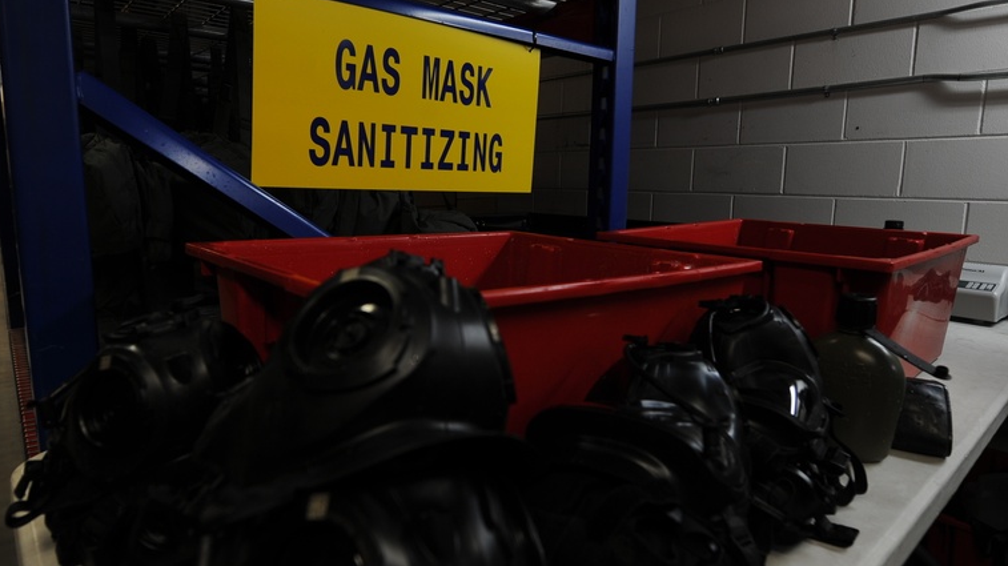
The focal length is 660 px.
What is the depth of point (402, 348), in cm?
39.3
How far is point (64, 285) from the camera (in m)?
0.73
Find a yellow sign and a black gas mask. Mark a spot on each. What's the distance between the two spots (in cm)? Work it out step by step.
Yellow sign: pixel (385, 101), depth: about 98.3 cm
Black gas mask: pixel (131, 456), depth: about 50.4 cm
Offset in the image plane: about 40.5 cm
Depth offset = 98.3 - 50.4 = 47.9 cm
Straight-line distance = sqrt(offset in the image plane^2 + depth offset^2) = sqrt(40.5^2 + 47.9^2) = 62.7 cm
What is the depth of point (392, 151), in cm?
101.0
